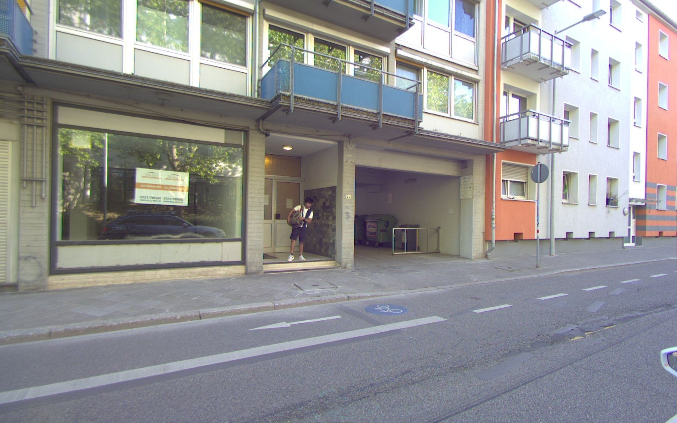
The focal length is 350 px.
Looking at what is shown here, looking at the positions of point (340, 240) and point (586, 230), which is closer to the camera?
point (340, 240)

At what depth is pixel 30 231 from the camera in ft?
20.3

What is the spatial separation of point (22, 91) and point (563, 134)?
15.3 metres

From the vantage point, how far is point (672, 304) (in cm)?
632

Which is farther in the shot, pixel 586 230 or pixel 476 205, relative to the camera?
pixel 586 230

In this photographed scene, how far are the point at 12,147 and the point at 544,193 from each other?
635 inches

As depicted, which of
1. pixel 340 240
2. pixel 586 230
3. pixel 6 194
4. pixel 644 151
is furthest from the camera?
pixel 644 151

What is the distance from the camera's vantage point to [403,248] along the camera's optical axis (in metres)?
13.6

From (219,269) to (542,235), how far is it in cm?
1256

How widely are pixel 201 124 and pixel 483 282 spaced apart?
24.5ft

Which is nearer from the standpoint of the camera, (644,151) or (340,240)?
(340,240)

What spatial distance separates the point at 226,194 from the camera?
937 centimetres

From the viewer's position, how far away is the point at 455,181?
12.9 meters

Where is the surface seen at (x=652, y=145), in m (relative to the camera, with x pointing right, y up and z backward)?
(17.41, 3.71, -19.43)

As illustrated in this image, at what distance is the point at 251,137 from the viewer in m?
8.16

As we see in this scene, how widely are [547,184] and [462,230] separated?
4723 mm

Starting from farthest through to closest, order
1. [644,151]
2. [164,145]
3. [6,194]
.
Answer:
[644,151] → [164,145] → [6,194]

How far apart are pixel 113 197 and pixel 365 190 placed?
13.5m

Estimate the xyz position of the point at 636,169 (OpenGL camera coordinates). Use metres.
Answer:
(15.74, 2.29, -18.51)

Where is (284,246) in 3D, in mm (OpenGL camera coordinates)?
(-1833, -1019, -11264)

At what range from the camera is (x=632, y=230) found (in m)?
19.1

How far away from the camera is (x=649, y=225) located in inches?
756

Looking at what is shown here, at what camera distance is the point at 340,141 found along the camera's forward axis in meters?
9.42
